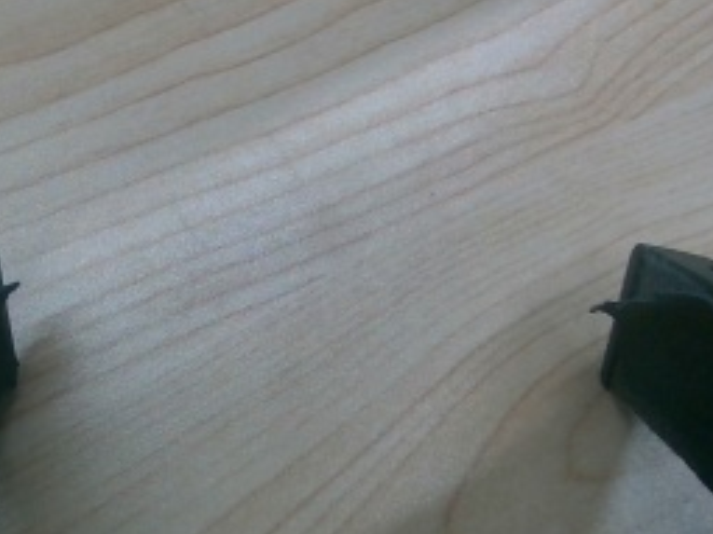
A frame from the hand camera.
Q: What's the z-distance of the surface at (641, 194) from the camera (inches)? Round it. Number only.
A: 5
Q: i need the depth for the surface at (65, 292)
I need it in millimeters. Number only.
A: 100
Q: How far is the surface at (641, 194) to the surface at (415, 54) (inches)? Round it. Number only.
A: 2
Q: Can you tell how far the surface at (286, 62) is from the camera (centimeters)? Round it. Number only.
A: 12
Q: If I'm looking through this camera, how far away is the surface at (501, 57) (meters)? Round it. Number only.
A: 0.13
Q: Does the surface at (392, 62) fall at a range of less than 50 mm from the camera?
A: No.
